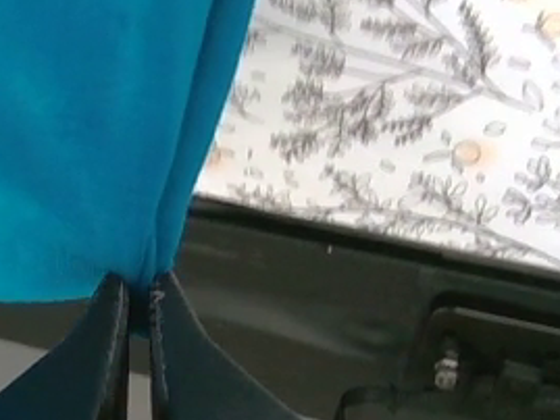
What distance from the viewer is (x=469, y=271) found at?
1.105 ft

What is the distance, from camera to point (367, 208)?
0.325 metres

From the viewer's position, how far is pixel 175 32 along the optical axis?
20.0 cm

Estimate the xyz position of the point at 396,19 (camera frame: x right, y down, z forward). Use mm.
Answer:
(37, -61, 270)

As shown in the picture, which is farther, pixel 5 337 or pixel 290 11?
pixel 5 337

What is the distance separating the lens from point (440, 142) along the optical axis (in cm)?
29.8

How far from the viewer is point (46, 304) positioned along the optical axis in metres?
0.410

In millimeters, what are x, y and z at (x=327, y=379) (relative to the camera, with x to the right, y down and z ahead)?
(21, 80, 399)

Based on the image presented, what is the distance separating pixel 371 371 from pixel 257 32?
179 millimetres

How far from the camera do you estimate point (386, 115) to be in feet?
0.968

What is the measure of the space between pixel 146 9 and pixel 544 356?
0.769ft

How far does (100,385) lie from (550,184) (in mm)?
241

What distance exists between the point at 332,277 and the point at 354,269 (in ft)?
0.036

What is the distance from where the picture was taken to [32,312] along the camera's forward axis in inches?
16.30

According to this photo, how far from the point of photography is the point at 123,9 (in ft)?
0.665

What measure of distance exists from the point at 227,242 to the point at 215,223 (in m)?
0.011

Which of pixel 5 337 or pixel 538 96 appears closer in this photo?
pixel 538 96

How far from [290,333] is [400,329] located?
0.050 m

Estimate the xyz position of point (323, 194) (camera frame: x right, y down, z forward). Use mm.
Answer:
(16, -6, 325)

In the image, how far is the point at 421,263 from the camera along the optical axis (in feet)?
1.110
